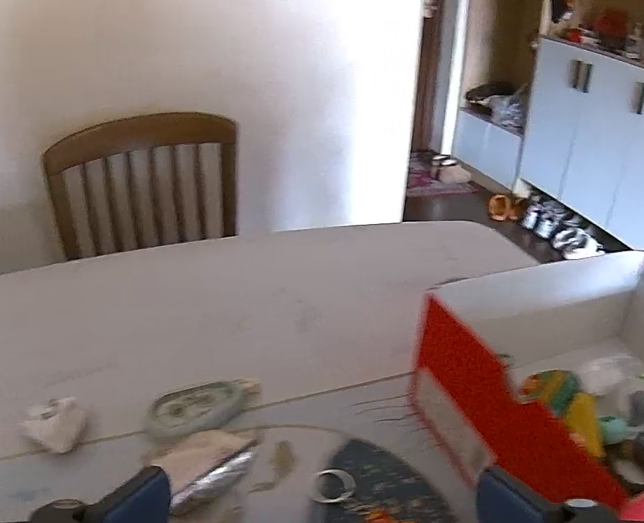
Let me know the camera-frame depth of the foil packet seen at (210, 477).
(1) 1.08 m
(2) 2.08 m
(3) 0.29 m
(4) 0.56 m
(3)
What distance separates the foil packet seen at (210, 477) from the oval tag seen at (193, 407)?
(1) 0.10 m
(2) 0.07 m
(1)
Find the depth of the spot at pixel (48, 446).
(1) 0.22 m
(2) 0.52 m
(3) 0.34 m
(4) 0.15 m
(3)
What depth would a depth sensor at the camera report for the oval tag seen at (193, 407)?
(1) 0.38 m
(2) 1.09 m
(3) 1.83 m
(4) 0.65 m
(1)
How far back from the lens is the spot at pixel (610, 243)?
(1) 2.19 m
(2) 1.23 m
(1)
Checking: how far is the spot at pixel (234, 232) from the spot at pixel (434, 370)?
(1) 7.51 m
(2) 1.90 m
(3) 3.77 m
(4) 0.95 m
(4)
